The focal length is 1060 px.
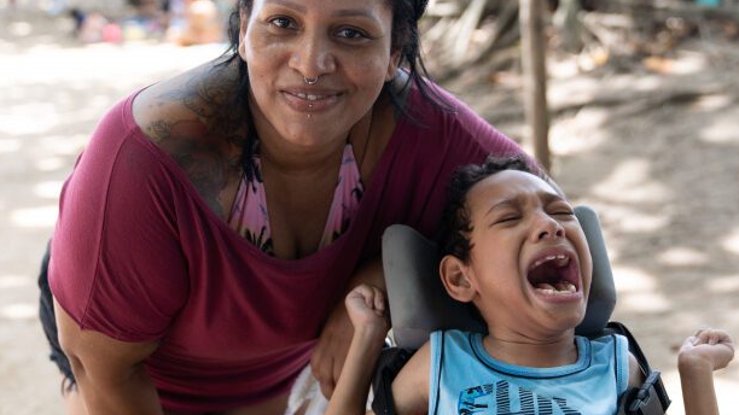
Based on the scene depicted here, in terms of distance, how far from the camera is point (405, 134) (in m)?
2.46

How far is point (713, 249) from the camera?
5093mm

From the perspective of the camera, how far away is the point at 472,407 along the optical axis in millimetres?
2187

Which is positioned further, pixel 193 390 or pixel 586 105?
pixel 586 105

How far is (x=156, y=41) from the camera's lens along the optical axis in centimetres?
1196

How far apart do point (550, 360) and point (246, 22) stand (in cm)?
97

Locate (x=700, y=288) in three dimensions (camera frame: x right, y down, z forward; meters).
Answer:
(1.48, 0.36, 4.74)

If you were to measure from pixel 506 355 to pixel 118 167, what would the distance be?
0.91 meters

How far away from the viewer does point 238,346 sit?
2.59m

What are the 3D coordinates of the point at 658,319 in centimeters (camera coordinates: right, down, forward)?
(123, 47, 451)

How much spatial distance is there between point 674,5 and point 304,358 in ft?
17.0

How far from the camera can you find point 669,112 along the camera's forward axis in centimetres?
639

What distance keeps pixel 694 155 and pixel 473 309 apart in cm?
381

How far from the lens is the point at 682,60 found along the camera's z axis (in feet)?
22.8

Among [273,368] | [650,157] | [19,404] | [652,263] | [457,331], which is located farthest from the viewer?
[650,157]

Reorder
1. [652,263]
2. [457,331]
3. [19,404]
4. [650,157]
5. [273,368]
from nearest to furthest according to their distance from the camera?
[457,331] → [273,368] → [19,404] → [652,263] → [650,157]

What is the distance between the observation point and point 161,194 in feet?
7.16

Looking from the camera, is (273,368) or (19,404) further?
(19,404)

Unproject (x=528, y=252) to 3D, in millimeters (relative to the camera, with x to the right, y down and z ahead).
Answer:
(336, 96, 2241)

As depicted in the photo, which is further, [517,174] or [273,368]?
[273,368]

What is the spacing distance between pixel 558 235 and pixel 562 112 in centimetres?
458

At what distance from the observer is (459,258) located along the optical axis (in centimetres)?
238

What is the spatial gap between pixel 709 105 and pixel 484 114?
1.42 meters
